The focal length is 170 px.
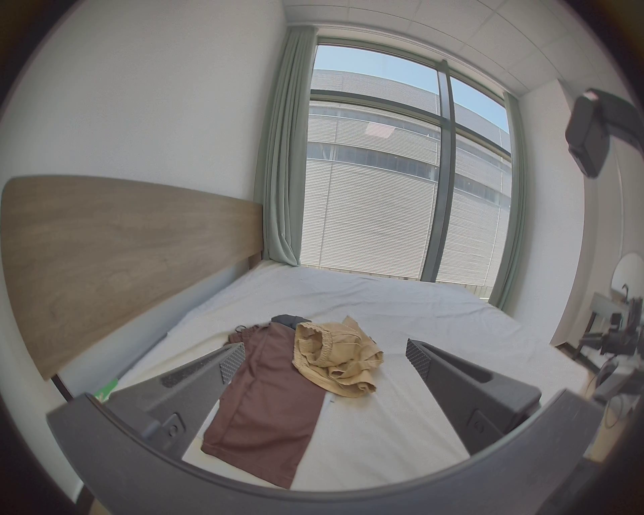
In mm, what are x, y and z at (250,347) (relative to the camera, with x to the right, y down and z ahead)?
(-195, 247, 424)

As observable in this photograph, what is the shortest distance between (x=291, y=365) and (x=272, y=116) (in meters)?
1.649

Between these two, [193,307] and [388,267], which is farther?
[388,267]

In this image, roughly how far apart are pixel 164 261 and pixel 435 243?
193.1 cm

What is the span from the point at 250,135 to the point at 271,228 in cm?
72.1

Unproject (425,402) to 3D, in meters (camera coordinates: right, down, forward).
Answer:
(0.285, 0.397, 0.344)

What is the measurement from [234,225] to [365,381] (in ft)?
3.247

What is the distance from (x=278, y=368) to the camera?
0.384m

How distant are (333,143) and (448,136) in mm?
1162

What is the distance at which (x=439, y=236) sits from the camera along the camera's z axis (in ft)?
4.754

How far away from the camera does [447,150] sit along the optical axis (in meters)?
1.299

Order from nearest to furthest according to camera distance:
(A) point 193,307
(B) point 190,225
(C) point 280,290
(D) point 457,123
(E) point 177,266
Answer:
(E) point 177,266, (B) point 190,225, (A) point 193,307, (C) point 280,290, (D) point 457,123

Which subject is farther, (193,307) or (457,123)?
(457,123)

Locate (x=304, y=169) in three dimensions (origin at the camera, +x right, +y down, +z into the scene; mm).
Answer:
(-139, -708, 1292)

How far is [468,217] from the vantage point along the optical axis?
1.417m

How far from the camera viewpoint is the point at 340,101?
129.5 cm

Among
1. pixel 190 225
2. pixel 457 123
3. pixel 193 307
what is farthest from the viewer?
pixel 457 123

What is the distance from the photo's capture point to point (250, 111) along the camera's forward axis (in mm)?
926

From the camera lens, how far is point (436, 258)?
4.815ft

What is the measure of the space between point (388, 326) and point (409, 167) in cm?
147.0

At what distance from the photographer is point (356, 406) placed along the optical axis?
34.4cm

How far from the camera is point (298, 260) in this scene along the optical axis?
4.884 feet

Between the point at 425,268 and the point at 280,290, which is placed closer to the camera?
the point at 280,290
